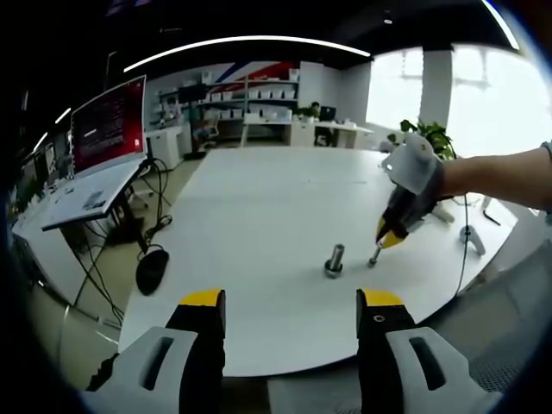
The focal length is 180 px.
<question>Depth to the white table located at (259, 207), please. Measure in m. Reply in plain English.</question>
<answer>The white table located at (259, 207) has a depth from the camera of 0.529 meters.</answer>
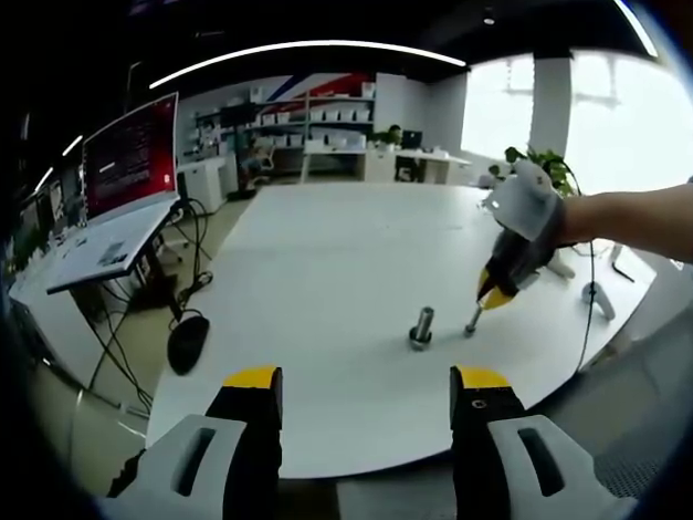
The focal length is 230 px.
<question>Depth to the black mouse located at (187, 340), please. Measure in m. Reply in plain English.</question>
<answer>The black mouse located at (187, 340) has a depth from the camera of 0.298 meters.</answer>
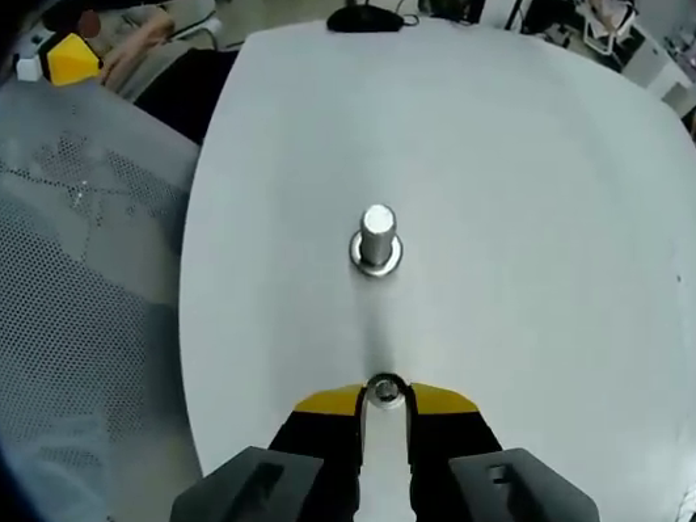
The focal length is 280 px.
<question>Depth to the short metal threaded stud located at (376, 238), please. Measure in m. Reply in plain English.</question>
<answer>The short metal threaded stud located at (376, 238) has a depth from the camera of 0.147 meters.</answer>
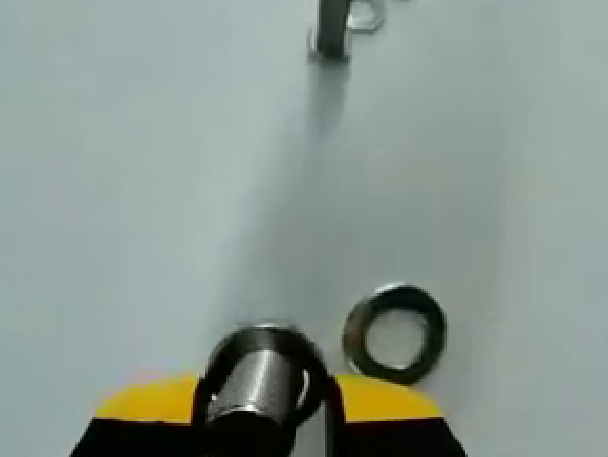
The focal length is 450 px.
<question>Depth to the point at (558, 382), please. Measure in m. Reply in plain English.</question>
<answer>The point at (558, 382) has a depth from the camera of 0.156 meters.</answer>
